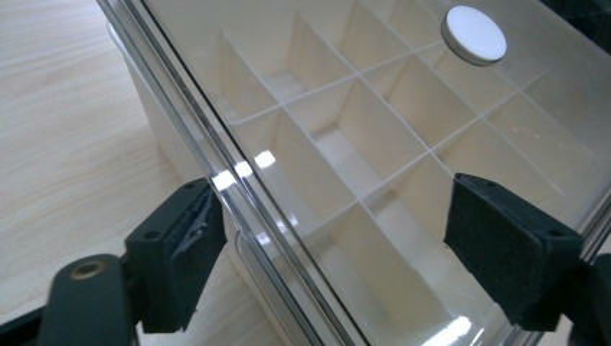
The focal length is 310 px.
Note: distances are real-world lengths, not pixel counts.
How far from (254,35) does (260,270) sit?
0.164 m

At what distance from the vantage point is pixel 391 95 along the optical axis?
0.244 meters

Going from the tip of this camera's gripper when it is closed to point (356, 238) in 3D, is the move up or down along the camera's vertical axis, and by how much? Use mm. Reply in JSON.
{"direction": "down", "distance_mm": 26}

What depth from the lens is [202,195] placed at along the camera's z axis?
0.274 feet

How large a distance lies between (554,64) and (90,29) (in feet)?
1.162

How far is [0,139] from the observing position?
0.168 meters

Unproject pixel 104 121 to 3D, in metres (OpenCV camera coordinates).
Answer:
(-0.122, -0.031, 0.188)

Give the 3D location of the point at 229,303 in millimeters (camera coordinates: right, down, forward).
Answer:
(-38, 65, 156)

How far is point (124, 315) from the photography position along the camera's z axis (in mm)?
50

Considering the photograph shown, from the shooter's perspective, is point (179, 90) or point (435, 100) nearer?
point (179, 90)

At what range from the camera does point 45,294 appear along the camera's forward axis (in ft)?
0.460

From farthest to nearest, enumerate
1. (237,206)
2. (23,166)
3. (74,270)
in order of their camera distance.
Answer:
(23,166)
(237,206)
(74,270)

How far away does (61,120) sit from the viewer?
0.181 metres

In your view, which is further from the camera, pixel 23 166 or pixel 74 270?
pixel 23 166

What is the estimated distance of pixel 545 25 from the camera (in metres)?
0.245

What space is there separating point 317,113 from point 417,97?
82 mm

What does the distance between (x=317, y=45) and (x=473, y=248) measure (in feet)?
0.540

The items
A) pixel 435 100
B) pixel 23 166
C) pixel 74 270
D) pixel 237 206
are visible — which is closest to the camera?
pixel 74 270

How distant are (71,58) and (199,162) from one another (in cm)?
18.5

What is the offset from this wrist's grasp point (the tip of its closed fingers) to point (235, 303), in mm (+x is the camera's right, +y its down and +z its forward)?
(-45, 58, 43)

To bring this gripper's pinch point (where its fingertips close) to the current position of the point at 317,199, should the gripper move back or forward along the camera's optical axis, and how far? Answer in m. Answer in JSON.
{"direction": "forward", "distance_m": 0.062}

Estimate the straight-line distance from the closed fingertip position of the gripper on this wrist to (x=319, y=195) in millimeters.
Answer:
59

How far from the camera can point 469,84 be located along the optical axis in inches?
9.97

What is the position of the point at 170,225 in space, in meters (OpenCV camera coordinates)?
(-0.029, 0.011, 0.067)

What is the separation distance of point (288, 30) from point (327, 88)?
0.211ft

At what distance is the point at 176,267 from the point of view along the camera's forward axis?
6.6cm

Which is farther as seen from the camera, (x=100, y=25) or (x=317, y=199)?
(x=100, y=25)
